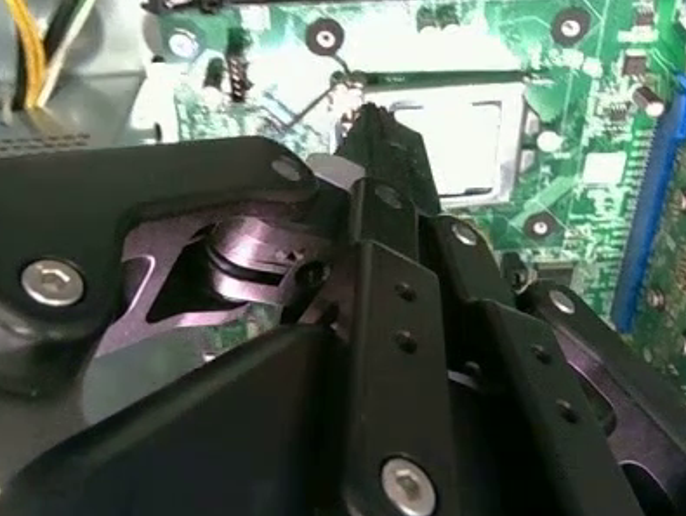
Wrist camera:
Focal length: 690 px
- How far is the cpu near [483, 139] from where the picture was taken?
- 8.8 in
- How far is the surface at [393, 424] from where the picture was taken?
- 2.9 in
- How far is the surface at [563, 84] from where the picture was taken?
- 8.6 in
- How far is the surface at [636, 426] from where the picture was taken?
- 4.2 in
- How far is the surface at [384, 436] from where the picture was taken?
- 2.8 in
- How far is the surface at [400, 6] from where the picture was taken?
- 7.9 in
